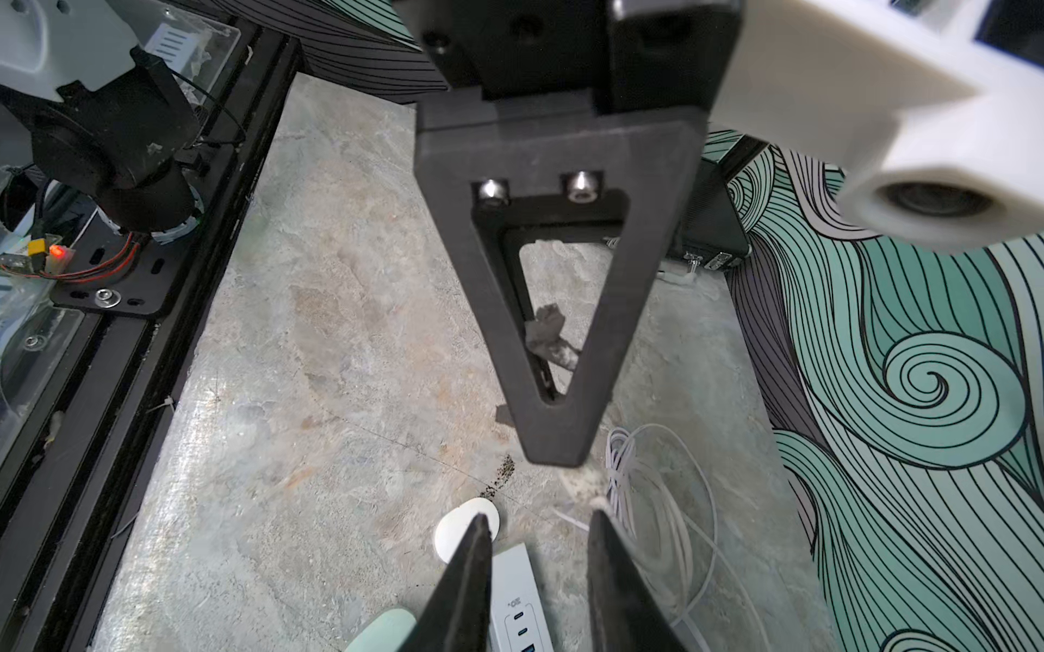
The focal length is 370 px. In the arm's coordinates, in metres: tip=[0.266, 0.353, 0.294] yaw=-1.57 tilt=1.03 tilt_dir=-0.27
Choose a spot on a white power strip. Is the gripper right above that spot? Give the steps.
White power strip: at (516, 609)
Where the gripper would land: (400, 537)
Error right in the picture ~ 0.100 m
Error up in the picture ~ -0.049 m
Picture right, in the arm's axes = (cos(yaw), sin(yaw)) = (cos(-1.57), sin(-1.57)) = (0.001, -1.000)
Picture up, in the arm's axes = (-sin(yaw), cos(yaw)) = (1.000, 0.001)
Move = error right * picture right + error up * picture up = 0.100 * (0.001, -1.000) + (-0.049) * (1.000, 0.001) = (-0.049, -0.100) m
New position = tip + move = (0.266, 0.353) + (-0.049, -0.100) = (0.217, 0.253) m
Length of the move = sqrt((-0.049)**2 + (-0.100)**2) = 0.111 m
Lined up (within 0.02 m)? 0.111 >= 0.02, so no
